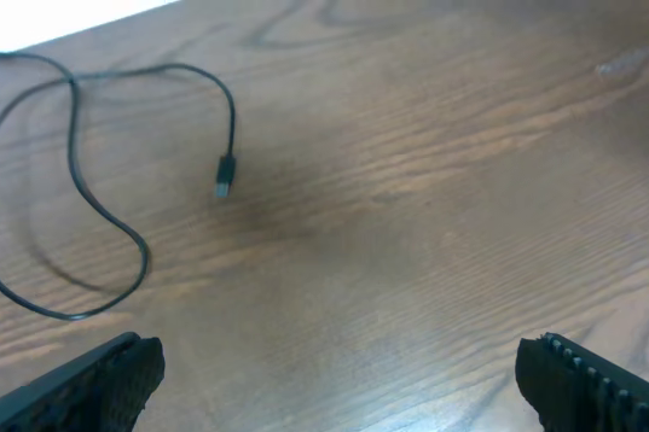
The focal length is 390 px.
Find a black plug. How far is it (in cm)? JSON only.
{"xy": [225, 174], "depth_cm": 38.7}
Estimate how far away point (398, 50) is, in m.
0.454
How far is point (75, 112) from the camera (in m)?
0.416
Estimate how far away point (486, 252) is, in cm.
36.8
